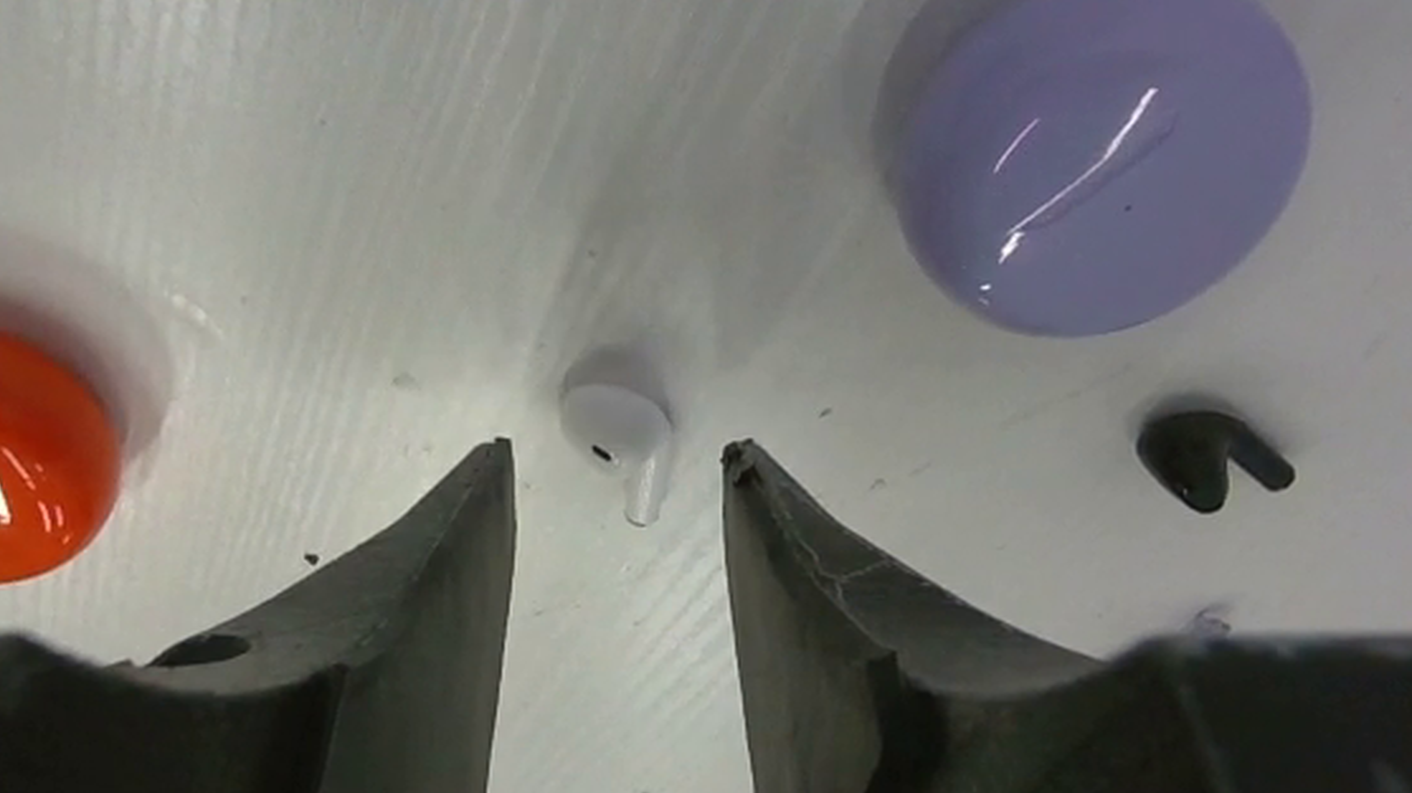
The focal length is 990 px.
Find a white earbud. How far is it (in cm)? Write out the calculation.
Position in the image: (622, 434)
Edges: (595, 466), (665, 415)
Size in pixels = √((665 − 595)² + (466 − 415)²) = 87 px
True size ≈ 1.5 cm
Distance = focal length × true size / size in pixels = 990 × 1.5 / 87 = 17.1 cm
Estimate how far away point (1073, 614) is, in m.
0.204
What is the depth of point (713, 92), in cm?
13.0
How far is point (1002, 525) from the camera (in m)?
0.186
